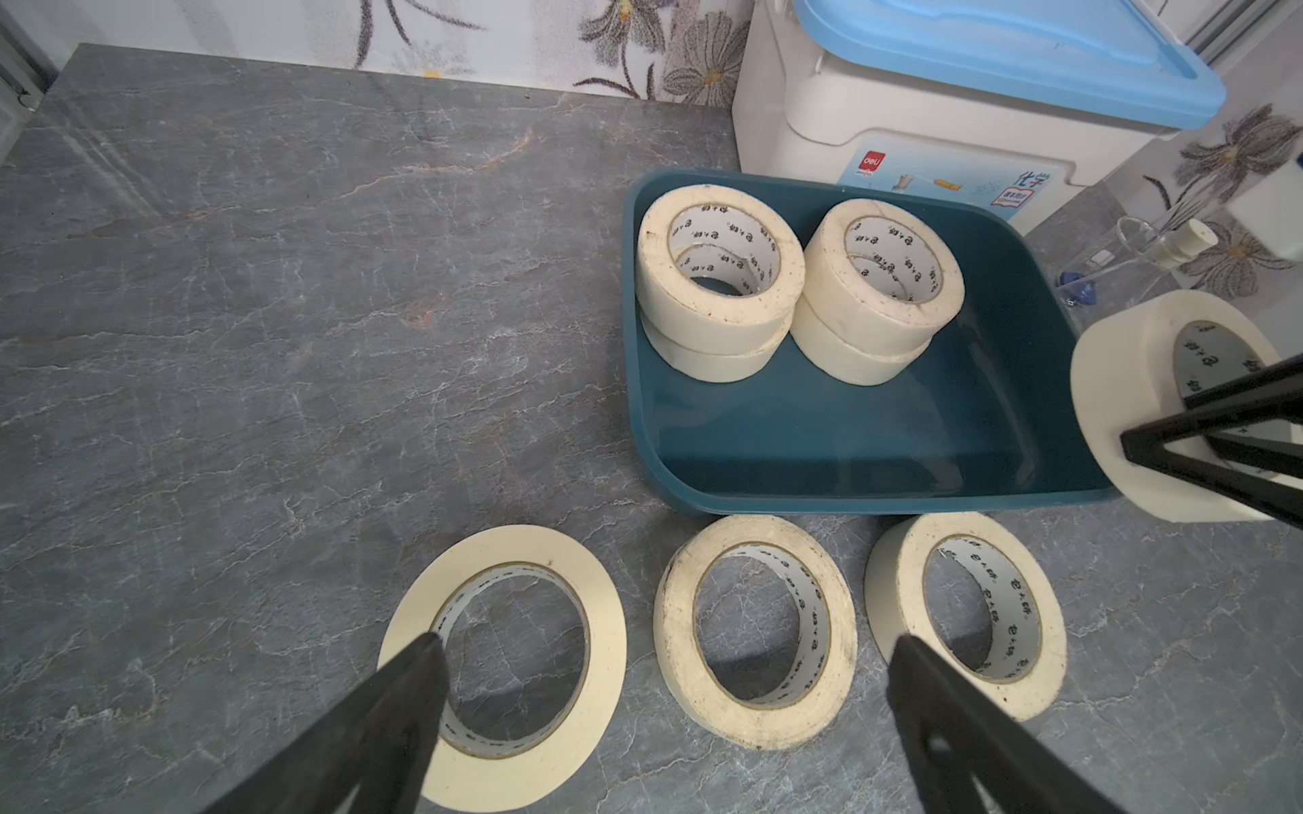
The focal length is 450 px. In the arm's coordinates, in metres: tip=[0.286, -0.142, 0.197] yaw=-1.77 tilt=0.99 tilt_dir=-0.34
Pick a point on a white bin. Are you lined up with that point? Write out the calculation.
White bin: pixel (1006, 108)
Going straight down, the gripper lands at: (597, 663)
Offset right in the image ≈ 0.254 m
Offset up in the image ≈ 0.321 m
Image right, in the arm's axes = (cos(yaw), sin(yaw)) = (cos(-1.77), sin(-1.77)) = (-0.198, -0.980)
Image up, in the arm's axes = (-sin(yaw), cos(yaw)) = (0.980, -0.198)
Move = offset right × image right + offset up × image up = 0.254 × (-0.198, -0.980) + 0.321 × (0.980, -0.198) = (0.264, -0.312) m
New position = tip + move = (0.286, -0.142) + (0.264, -0.312) = (0.550, -0.454) m
Distance to move = √(0.264² + (-0.312)²) = 0.409 m
Lined up (within 0.02 m)? 0.409 ≥ 0.02, so no
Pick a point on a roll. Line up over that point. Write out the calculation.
Roll: pixel (780, 719)
Going straight down, the gripper lands at: (597, 663)
Offset right in the image ≈ 0.095 m
Offset up in the image ≈ -0.024 m
Image right, in the arm's axes = (cos(yaw), sin(yaw)) = (cos(-1.77), sin(-1.77)) = (-0.198, -0.980)
Image up, in the arm's axes = (-sin(yaw), cos(yaw)) = (0.980, -0.198)
Move = offset right × image right + offset up × image up = 0.095 × (-0.198, -0.980) + (-0.024) × (0.980, -0.198) = (-0.042, -0.088) m
New position = tip + move = (0.286, -0.142) + (-0.042, -0.088) = (0.244, -0.230) m
Distance to move = √((-0.042)² + (-0.088)²) = 0.098 m
Lined up before the move (within 0.02 m)? 0.098 ≥ 0.02, so no
